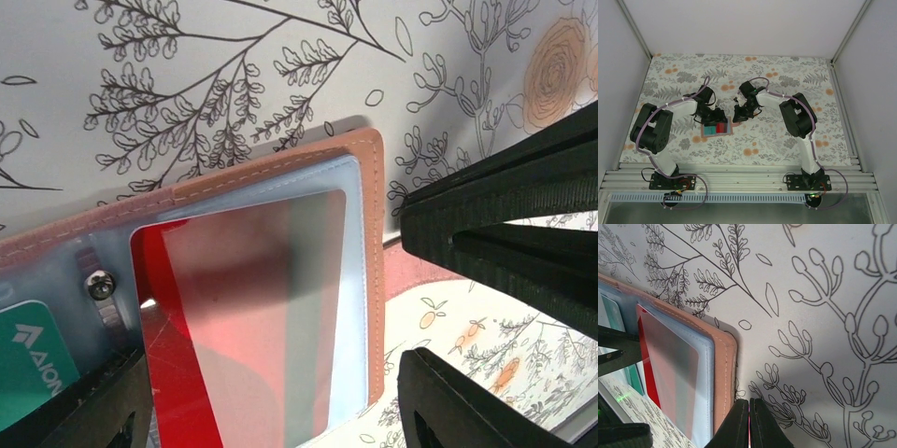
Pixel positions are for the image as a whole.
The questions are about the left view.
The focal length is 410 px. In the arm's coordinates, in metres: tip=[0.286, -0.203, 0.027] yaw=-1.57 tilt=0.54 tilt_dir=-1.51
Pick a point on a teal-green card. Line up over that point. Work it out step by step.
Teal-green card: pixel (3, 364)
Where the gripper would land: (245, 330)
Error right in the picture ~ -0.053 m
Error up in the picture ~ 0.013 m (measured parallel to the ground, though from here the point appears below the landing spot)
Picture right, in the arm's axes = (cos(yaw), sin(yaw)) = (cos(-1.57), sin(-1.57)) = (0.001, -1.000)
Picture up, in the arm's axes = (-sin(yaw), cos(yaw)) = (1.000, 0.001)
Move = error right * picture right + error up * picture up = -0.053 * (0.001, -1.000) + 0.013 * (1.000, 0.001) = (0.013, 0.053) m
Goal = tip + move = (0.286, -0.203) + (0.013, 0.053) = (0.299, -0.150) m
Distance to move = sqrt(0.013**2 + 0.053**2) = 0.055 m
Lined up to begin with (within 0.02 m)? 0.055 >= 0.02, so no
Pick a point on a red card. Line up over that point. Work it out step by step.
Red card: pixel (180, 373)
Where the gripper would land: (245, 330)
Error right in the picture ~ -0.018 m
Error up in the picture ~ -0.006 m
Picture right, in the arm's axes = (cos(yaw), sin(yaw)) = (cos(-1.57), sin(-1.57)) = (0.001, -1.000)
Picture up, in the arm's axes = (-sin(yaw), cos(yaw)) = (1.000, 0.001)
Move = error right * picture right + error up * picture up = -0.018 * (0.001, -1.000) + (-0.006) * (1.000, 0.001) = (-0.006, 0.018) m
Goal = tip + move = (0.286, -0.203) + (-0.006, 0.018) = (0.280, -0.185) m
Distance to move = sqrt((-0.006)**2 + 0.018**2) = 0.019 m
Lined up to begin with (within 0.02 m)? 0.019 < 0.02, so yes
